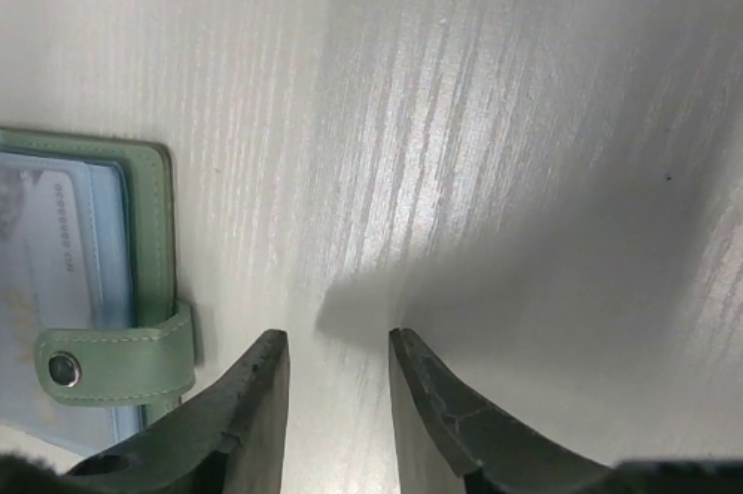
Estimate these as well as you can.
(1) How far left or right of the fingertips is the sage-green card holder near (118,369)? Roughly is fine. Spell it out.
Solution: left by fifty-seven millimetres
